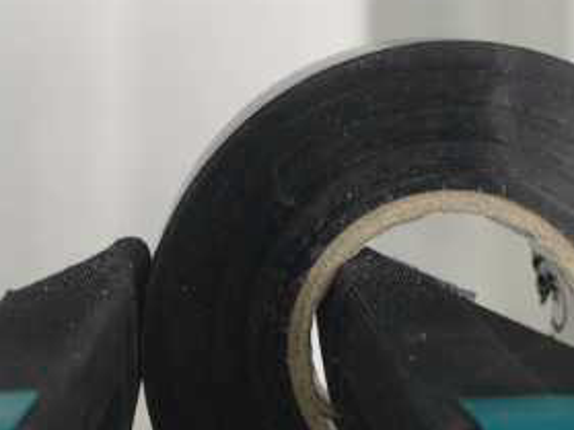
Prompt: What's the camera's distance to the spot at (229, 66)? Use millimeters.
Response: Approx. 248 mm.

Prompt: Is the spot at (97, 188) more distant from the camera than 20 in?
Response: No.

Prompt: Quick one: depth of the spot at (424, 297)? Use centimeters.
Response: Approx. 12.5 cm.

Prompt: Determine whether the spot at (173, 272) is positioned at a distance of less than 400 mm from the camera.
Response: Yes.

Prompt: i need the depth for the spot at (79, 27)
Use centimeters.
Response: Approx. 25.1 cm.

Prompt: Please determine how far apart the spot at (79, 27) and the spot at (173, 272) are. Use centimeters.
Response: Approx. 11.4 cm.

